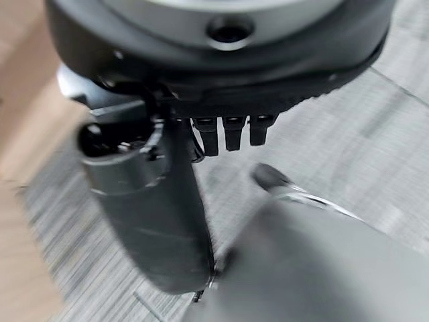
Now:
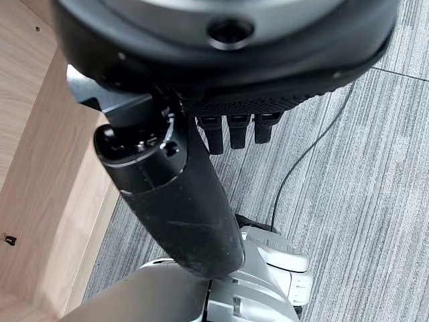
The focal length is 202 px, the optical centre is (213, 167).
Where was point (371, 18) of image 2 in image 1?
on the gripper
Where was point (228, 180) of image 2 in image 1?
hidden
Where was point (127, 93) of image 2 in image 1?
on the gripper
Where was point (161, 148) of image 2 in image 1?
moved
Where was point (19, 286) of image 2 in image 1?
out of view
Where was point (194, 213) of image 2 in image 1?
on the gripper
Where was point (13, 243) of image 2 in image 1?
out of view
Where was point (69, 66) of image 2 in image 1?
on the gripper
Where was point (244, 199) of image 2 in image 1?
hidden
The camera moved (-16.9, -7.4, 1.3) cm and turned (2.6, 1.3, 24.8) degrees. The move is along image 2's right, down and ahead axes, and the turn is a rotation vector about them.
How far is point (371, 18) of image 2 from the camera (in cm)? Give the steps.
In image 1: it moves with the camera, so can't triangulate
Depth by eye ≈ 4.3 cm
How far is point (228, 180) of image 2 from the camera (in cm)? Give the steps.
In image 1: hidden, so can't triangulate
Depth by eye ≈ 60.7 cm
